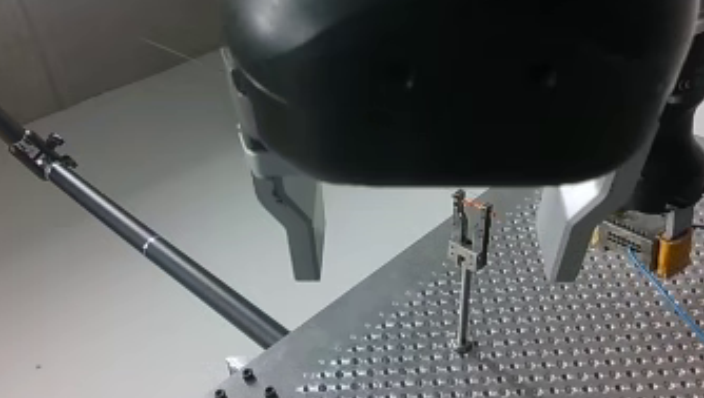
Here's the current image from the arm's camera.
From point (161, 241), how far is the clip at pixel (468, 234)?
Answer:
0.419 metres.
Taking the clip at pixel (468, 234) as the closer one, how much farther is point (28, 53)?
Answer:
1.599 metres.
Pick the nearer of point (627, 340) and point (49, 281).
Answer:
Point (627, 340).
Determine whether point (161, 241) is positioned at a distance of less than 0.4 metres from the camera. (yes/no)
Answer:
No.
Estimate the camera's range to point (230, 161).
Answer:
2.175 metres.
